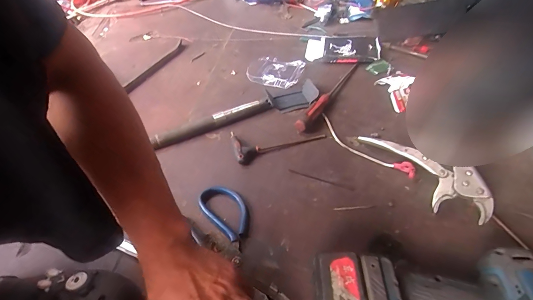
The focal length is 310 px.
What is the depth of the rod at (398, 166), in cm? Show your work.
Opposite edges: (326, 125), (415, 175)
True size parallel to the image plane ~ 17.5 cm
Size in the image = sqrt((415 - 326)**2 + (175 - 125)**2) = 102 px
Distance from the camera = focal length * true size / size in the image = 310 * 17.5 / 102 = 53.2 cm
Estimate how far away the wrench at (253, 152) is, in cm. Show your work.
Opposite edges: (230, 134), (326, 136)
True size parallel to the image plane ~ 17.2 cm
Size in the image = sqrt((326 - 230)**2 + (136 - 134)**2) = 96 px
Distance from the camera = focal length * true size / size in the image = 310 * 17.2 / 96 = 55.5 cm
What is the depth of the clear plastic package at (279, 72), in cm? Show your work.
Opposite edges: (246, 69), (301, 75)
True size parallel to the image plane ~ 13.0 cm
Size in the image = sqrt((301 - 246)**2 + (75 - 69)**2) = 55 px
Distance from the camera = focal length * true size / size in the image = 310 * 13.0 / 55 = 73.3 cm
